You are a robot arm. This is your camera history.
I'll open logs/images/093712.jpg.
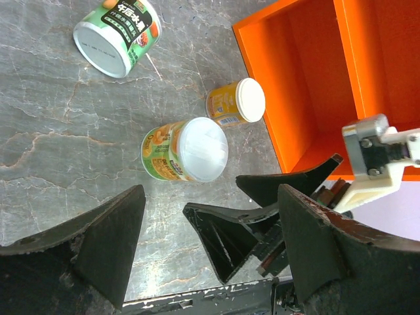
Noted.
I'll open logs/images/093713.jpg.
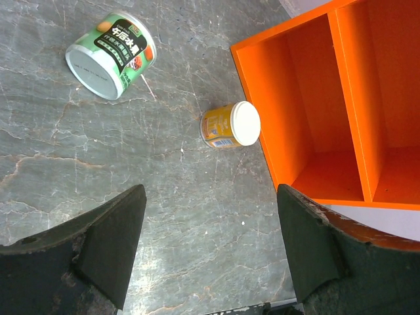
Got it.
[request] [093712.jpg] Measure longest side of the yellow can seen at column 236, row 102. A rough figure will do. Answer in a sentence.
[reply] I make the yellow can seen at column 236, row 102 about 9 centimetres.
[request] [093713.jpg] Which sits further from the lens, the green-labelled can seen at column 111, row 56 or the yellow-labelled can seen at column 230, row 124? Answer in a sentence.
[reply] It's the yellow-labelled can.
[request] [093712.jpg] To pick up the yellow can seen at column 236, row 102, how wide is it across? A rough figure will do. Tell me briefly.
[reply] Just about 6 centimetres.
